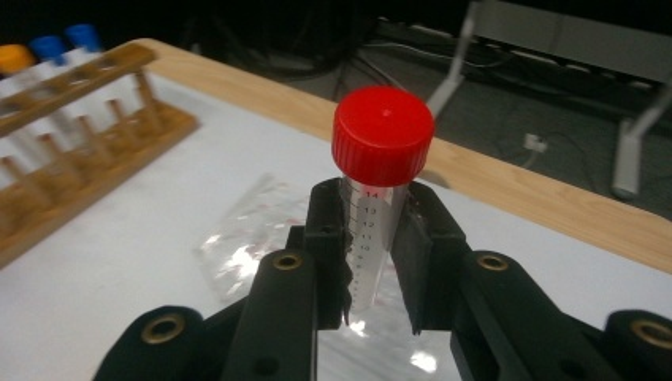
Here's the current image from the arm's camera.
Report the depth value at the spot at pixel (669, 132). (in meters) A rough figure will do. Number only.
1.44
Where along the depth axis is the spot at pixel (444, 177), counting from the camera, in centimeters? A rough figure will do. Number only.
39
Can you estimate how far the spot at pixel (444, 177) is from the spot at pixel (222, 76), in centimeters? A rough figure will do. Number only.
35
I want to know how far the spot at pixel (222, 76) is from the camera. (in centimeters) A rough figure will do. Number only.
52
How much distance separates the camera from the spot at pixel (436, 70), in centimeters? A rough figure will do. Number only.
173
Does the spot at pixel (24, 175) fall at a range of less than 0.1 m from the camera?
no
